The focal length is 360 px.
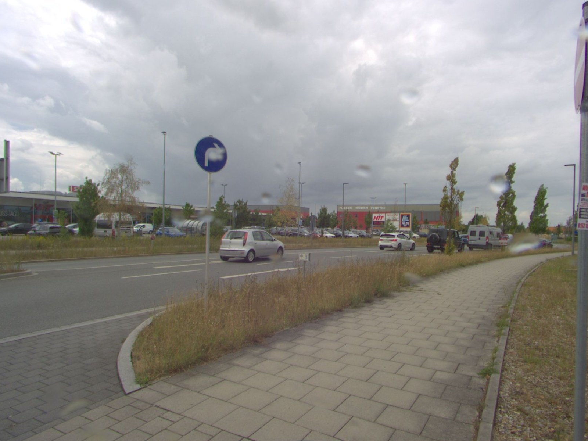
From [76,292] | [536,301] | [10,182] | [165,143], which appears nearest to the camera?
[165,143]

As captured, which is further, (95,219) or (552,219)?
(552,219)

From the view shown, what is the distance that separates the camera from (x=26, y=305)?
7.02 m

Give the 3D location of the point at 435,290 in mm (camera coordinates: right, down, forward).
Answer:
(3716, 1770, 9347)

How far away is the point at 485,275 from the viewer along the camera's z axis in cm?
1320

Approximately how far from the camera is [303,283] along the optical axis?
912 centimetres

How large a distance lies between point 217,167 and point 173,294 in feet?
12.3

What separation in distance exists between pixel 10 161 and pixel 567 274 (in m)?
22.8

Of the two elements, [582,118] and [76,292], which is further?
[76,292]

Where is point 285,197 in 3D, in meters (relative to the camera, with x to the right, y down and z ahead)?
(-0.93, -2.38, 39.39)

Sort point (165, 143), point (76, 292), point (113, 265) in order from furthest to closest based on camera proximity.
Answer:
point (113, 265), point (76, 292), point (165, 143)

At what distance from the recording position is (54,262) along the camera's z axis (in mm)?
14999

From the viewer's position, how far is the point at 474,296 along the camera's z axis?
840cm

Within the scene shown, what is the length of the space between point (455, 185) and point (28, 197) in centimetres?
6894

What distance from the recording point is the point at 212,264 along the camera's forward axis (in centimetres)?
1497

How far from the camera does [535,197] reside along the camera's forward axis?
122 ft

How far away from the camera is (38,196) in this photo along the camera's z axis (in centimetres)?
6243

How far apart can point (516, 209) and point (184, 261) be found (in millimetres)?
26363

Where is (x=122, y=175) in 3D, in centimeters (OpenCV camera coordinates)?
(-1234, -311, 2645)

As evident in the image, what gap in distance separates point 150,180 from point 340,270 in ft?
65.5

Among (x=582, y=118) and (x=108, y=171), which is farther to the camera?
(x=108, y=171)

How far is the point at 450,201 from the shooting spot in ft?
66.2

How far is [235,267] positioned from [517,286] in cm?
966
